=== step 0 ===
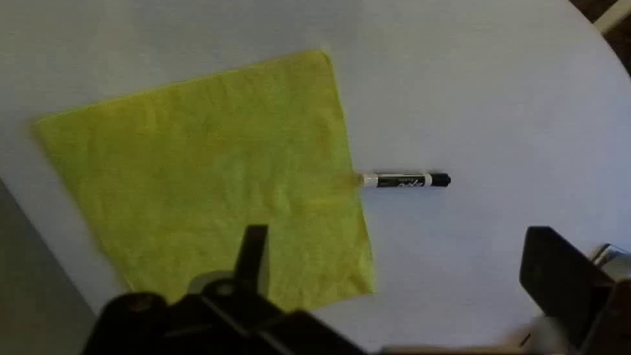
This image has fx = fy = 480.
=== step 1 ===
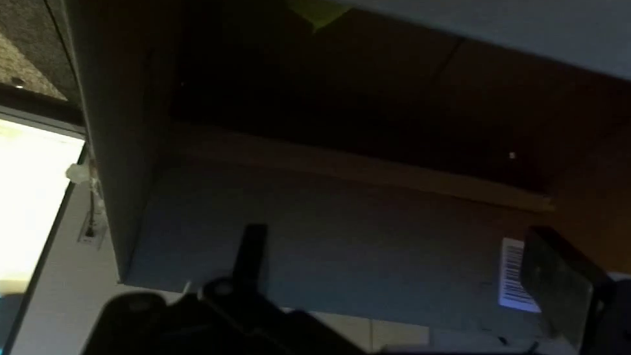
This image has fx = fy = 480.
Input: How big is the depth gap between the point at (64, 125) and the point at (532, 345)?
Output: Roughly 119.4 cm.
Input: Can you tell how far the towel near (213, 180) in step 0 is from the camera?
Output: 56.3 cm.
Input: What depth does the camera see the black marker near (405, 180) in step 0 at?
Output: Roughly 60.3 cm from the viewpoint.
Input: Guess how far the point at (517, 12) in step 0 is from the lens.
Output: The point at (517, 12) in step 0 sits about 53.9 cm away.
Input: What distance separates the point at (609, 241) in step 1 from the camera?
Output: Somewhere near 45.4 cm.
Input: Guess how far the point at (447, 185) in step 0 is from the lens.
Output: It's about 62.7 cm away.
